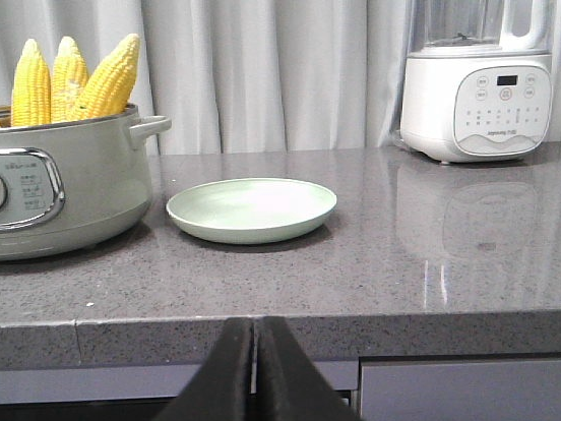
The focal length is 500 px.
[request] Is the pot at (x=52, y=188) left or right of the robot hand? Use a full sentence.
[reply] To reach the pot at (x=52, y=188), the hand has to go left.
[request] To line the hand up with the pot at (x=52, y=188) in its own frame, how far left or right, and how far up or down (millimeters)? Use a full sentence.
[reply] The in-plane displacement from the gripper axis to the pot at (x=52, y=188) amounts to 185 millimetres left and 61 millimetres down.
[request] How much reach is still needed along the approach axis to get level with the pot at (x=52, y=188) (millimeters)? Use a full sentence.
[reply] The gripper's remaining advance to be level with the pot at (x=52, y=188) is 343 millimetres.
